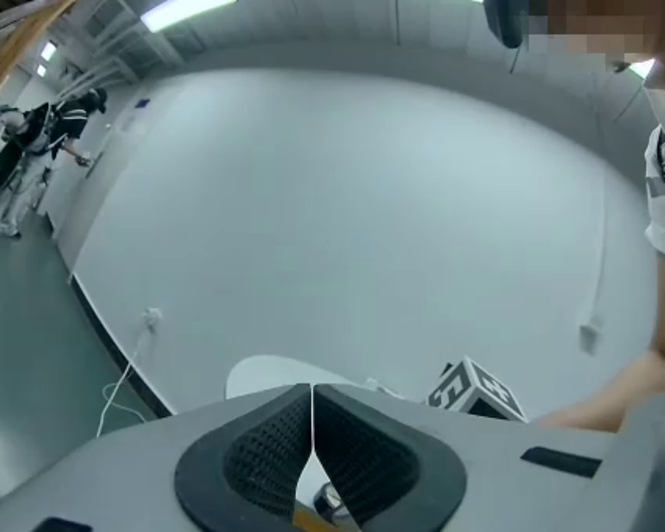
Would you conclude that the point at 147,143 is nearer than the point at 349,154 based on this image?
No

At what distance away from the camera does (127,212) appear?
126.4cm

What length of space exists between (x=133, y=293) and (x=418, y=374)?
148.7cm

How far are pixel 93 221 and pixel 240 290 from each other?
5.488ft

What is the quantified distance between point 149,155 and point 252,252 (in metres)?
1.33

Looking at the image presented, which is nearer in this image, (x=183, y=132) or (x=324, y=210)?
(x=324, y=210)

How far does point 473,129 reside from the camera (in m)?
0.95

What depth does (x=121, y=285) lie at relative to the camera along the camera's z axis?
43.98 inches

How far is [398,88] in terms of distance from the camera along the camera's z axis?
3.563 feet

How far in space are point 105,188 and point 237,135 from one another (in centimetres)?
137.9

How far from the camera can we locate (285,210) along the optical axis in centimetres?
101.4

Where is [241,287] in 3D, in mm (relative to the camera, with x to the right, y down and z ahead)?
(-388, 91, 962)

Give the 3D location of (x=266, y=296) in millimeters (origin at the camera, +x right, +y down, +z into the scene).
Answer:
(-266, 125, 931)

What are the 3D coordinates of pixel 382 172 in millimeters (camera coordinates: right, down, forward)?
(218, -398, 975)

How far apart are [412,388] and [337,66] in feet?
5.70

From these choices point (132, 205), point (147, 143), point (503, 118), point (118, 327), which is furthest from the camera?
point (147, 143)

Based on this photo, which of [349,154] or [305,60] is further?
[305,60]

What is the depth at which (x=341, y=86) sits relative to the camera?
3.793 ft

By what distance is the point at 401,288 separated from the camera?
2.783ft

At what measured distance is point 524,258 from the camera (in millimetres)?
786

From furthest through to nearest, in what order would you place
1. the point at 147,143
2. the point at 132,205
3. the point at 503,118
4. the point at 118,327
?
1. the point at 147,143
2. the point at 132,205
3. the point at 118,327
4. the point at 503,118

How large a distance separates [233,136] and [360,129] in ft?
2.40

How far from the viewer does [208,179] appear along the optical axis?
3.809 ft
